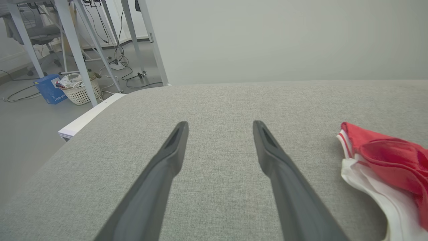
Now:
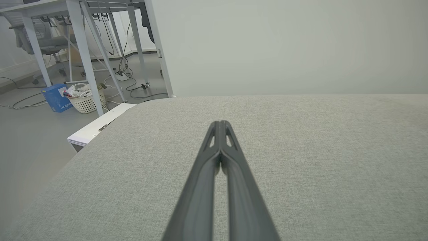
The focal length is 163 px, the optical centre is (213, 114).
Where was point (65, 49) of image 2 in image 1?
[59, 38]
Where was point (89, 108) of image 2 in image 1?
[84, 99]
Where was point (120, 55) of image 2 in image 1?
[115, 44]
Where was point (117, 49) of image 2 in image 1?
[112, 36]
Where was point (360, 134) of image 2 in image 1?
[383, 127]
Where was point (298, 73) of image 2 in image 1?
[304, 57]
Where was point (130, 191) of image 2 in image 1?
[107, 200]
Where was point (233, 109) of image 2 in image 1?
[232, 98]
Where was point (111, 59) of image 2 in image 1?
[105, 48]
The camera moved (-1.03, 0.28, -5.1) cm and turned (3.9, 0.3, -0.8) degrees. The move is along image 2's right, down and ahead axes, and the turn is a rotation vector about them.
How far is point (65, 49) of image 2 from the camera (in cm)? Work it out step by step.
In image 1: (59, 38)
Lens distortion: too large to triangulate
Depth ~ 205.7 cm
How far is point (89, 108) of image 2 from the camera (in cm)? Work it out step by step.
In image 1: (84, 99)
Lens distortion: small
Without the rotation = (84, 99) rotated by (-3.9, -0.3, 0.8) degrees = (83, 108)
Parallax in x = 83 - 89 = -6 px, too small to triangulate
Depth ~ 129.3 cm
